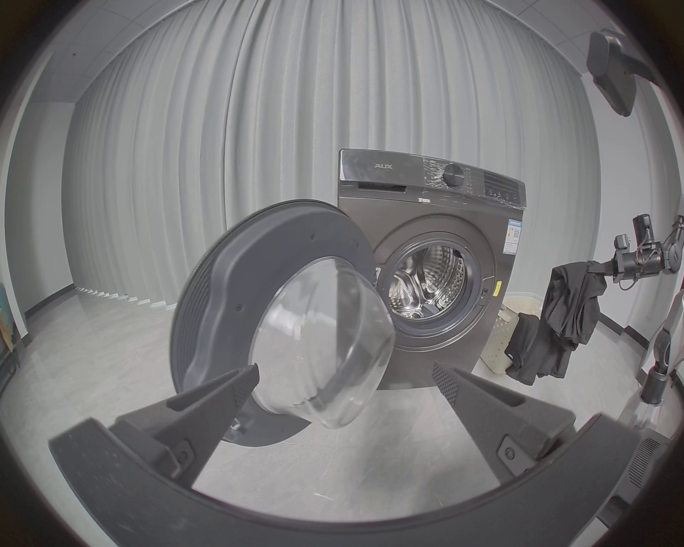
[request] How far does the camera sit from the spot at (314, 291)?
[reply] 0.248 metres
[request] How far does the camera sit from the spot at (497, 176)?
[reply] 0.404 metres
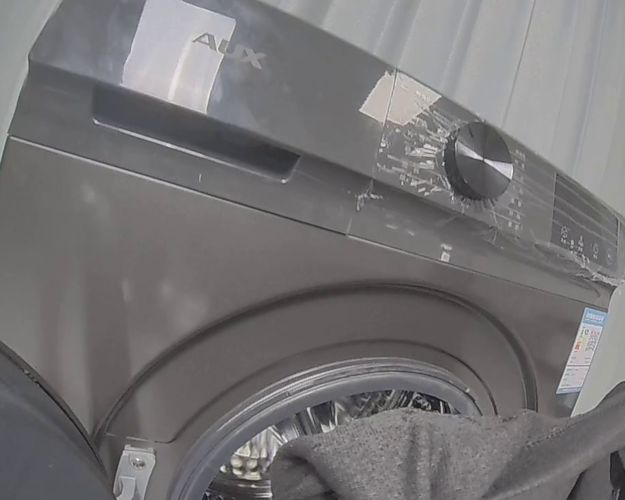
[request] How far does the camera sit from the spot at (99, 386)?
[reply] 0.212 metres
[request] How far does the camera sit from the spot at (205, 460)?
[reply] 0.238 metres
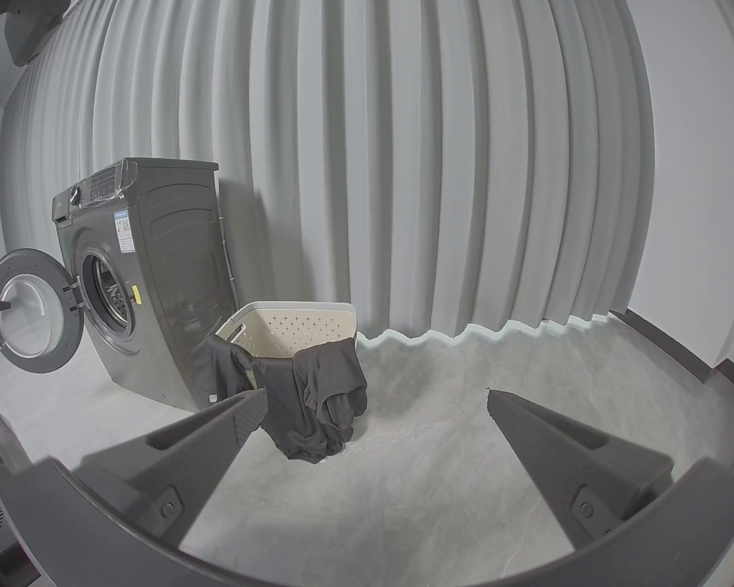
[request] How far does the camera sit from the spot at (291, 81)?
[reply] 0.750 metres
[request] How far does the camera sit from the spot at (432, 274)?
[reply] 1.045 metres
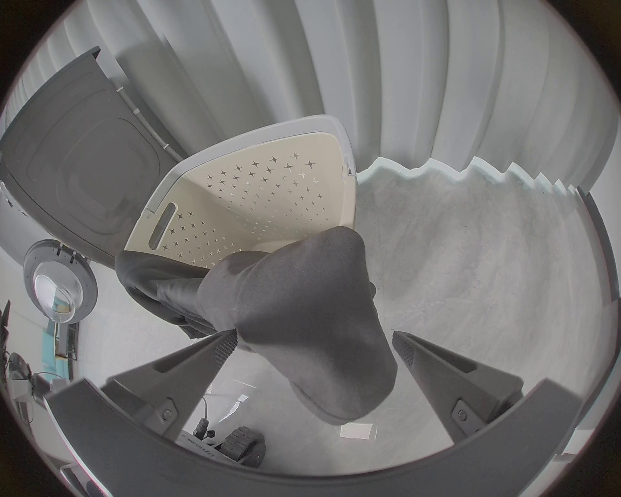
[request] How far does the camera sit from the spot at (386, 169)?
[reply] 0.603 metres
[request] How far does the camera sit from the spot at (395, 261)?
[reply] 0.437 metres
